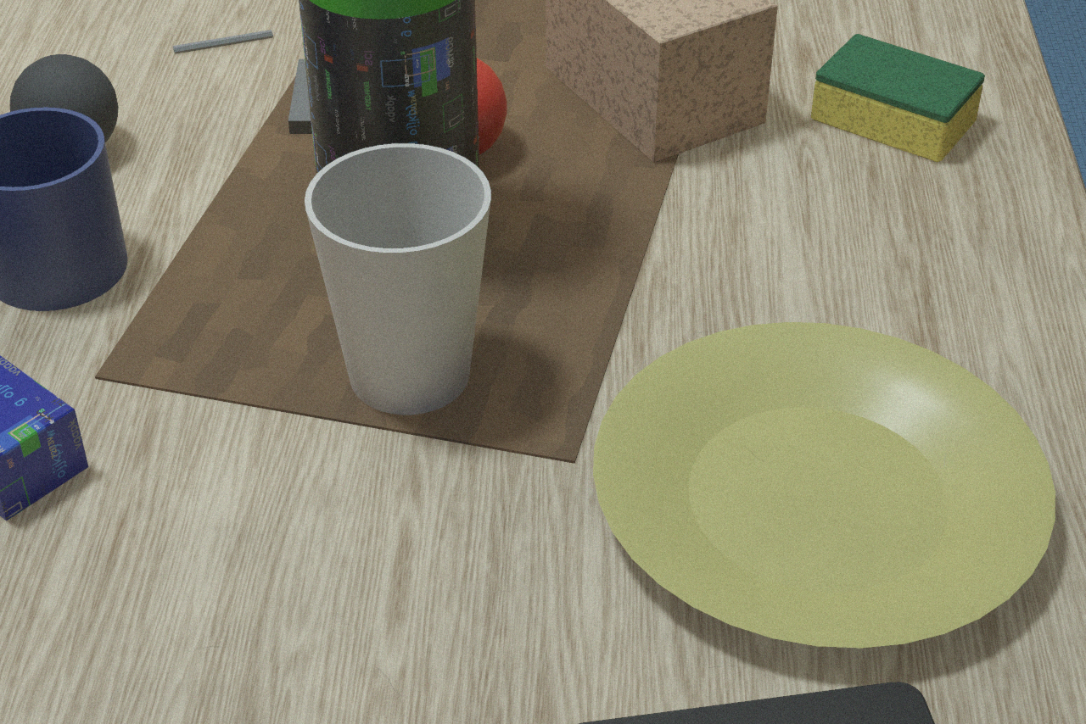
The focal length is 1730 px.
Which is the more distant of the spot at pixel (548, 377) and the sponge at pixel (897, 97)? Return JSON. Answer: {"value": "sponge at pixel (897, 97)"}
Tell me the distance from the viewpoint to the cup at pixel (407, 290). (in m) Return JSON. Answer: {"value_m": 0.783}
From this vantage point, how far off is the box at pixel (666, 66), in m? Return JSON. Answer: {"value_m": 0.968}
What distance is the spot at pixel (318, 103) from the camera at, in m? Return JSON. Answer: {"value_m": 0.881}
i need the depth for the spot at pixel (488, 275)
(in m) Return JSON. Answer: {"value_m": 0.929}
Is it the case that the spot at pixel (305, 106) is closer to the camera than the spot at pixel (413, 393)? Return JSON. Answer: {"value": false}
